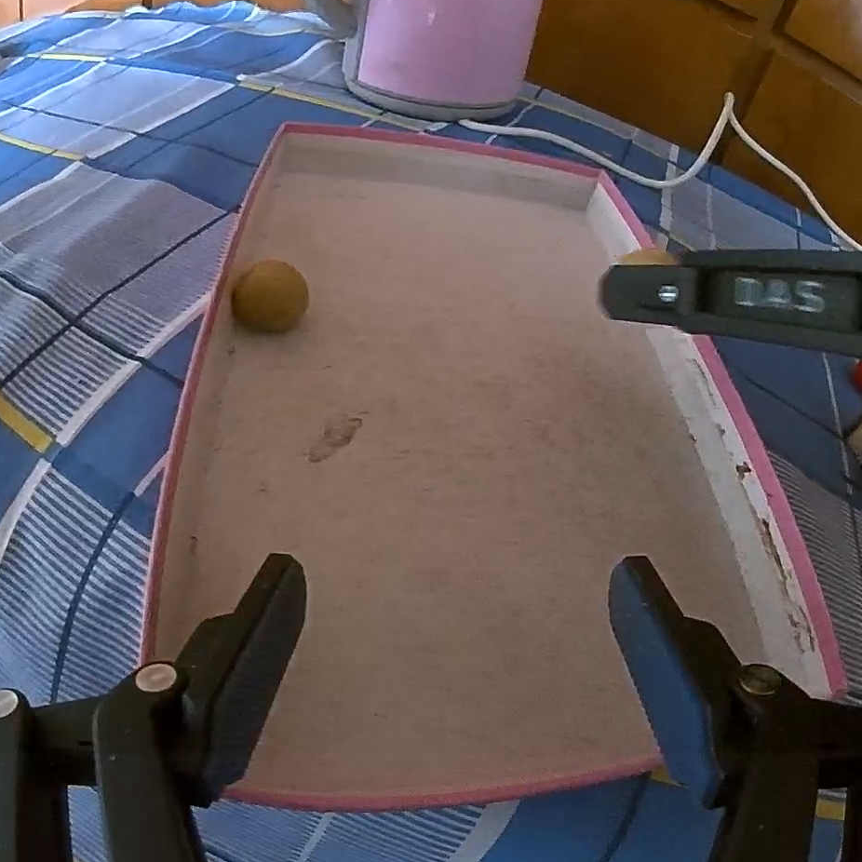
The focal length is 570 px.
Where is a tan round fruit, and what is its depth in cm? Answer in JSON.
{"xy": [271, 294], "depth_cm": 19.8}
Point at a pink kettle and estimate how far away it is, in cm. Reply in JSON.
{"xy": [437, 25], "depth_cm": 33.4}
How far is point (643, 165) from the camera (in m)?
0.424
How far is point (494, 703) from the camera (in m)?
0.140
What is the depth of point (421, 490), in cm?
17.9
